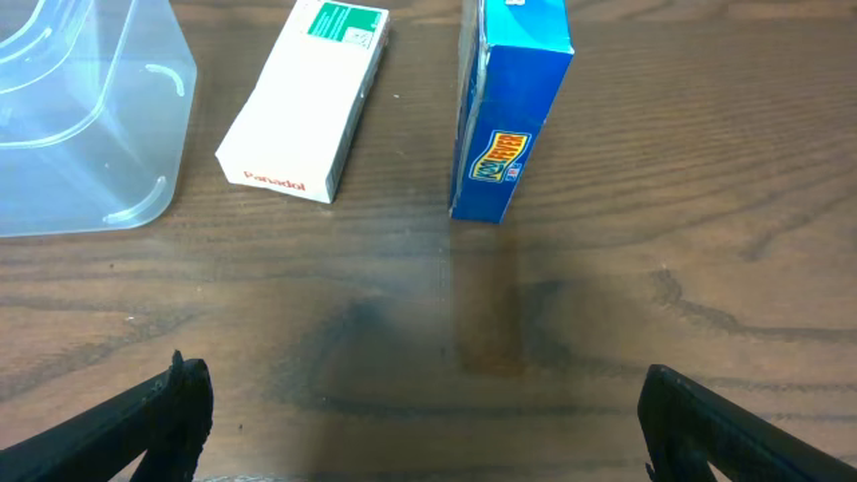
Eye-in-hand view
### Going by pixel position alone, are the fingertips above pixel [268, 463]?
Yes.

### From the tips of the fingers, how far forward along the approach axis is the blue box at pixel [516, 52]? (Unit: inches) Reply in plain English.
The along-axis distance from the fingertips to the blue box at pixel [516, 52] works out to 2.4 inches.

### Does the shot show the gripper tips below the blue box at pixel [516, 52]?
Yes.

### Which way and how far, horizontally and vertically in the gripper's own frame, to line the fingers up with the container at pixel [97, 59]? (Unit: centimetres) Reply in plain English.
Aligning the claw with the container at pixel [97, 59] in the gripper frame takes 11.3 centimetres to the left and 6.6 centimetres up.

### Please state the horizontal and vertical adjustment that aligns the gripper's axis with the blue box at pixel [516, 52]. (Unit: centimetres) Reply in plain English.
To line the gripper up with the blue box at pixel [516, 52] in its own frame, it should move 2.5 centimetres to the right and 6.8 centimetres up.

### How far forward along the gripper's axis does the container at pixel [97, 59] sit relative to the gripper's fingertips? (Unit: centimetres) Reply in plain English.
Only counting the approach direction, the container at pixel [97, 59] is forward of the fingertip plane by 8.7 centimetres.

